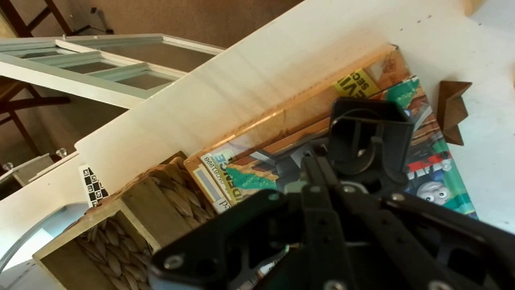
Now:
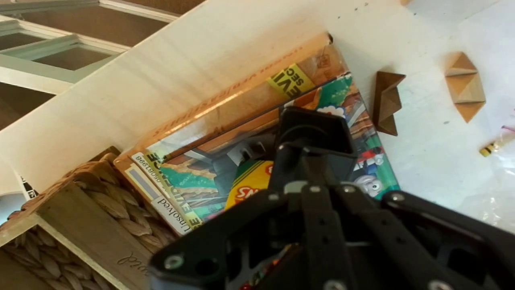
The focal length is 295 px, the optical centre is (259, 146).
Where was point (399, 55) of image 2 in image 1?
[463, 65]
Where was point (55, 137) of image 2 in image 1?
[131, 142]
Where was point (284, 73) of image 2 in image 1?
[350, 77]
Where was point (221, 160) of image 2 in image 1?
[284, 162]
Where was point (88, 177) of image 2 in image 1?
[161, 174]
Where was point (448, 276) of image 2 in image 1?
on the gripper
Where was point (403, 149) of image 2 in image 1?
[470, 160]
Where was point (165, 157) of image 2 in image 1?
[230, 158]
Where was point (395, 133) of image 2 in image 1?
[461, 143]
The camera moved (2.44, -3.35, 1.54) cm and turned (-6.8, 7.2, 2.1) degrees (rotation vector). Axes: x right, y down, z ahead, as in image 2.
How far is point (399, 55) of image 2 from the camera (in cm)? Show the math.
In image 1: (463, 65)
Lens distortion: small
Corrected for the turn = (463, 65) rotated by (6.8, -7.2, -2.1) degrees = (416, 27)
Shift in y = 27 - 55 = -28 px
Pixels from centre = 27 - 146 = -119 px
Depth = (focal length · move down - pixels from centre · move ahead) / shift = (295 · (-3.35) - (-119) · 1.54) / (-28) = (-988.25 - (-183.26)) / (-28) = -804.99 / (-28) = 28.7 cm
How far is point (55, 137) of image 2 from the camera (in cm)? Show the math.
In image 1: (131, 142)
Lens distortion: small
Corrected for the turn = (131, 142) rotated by (6.8, -7.2, -2.1) degrees = (82, 111)
Shift in x = 82 - 55 = 27 px
Pixels from centre = 82 - 259 = -177 px
Depth = (focal length · move right - pixels from centre · move ahead) / shift = (295 · 2.44 - (-177) · 1.54) / 27 = (719.8 - (-272.58)) / 27 = 992.38 / 27 = 36.8 cm
